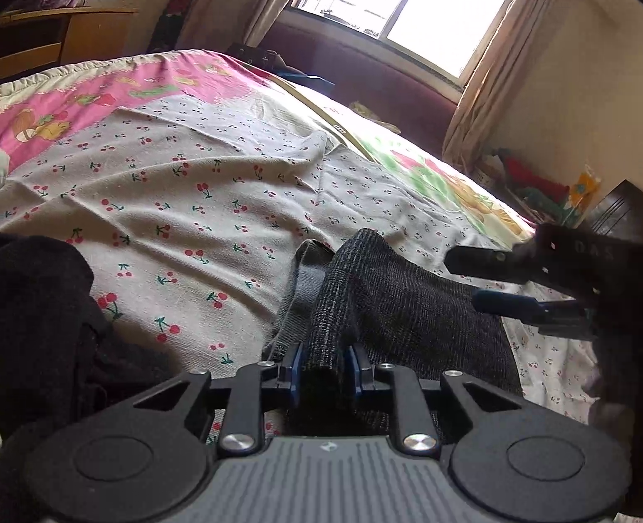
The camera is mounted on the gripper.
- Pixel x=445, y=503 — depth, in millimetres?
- 39 millimetres.
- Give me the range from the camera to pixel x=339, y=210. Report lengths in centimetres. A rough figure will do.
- 35 centimetres.
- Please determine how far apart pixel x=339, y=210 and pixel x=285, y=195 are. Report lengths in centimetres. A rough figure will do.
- 7 centimetres.
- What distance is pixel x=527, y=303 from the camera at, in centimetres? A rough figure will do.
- 15 centimetres.
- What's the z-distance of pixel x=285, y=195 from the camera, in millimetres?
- 319 millimetres.
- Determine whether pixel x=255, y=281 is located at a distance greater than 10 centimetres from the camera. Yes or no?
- Yes.
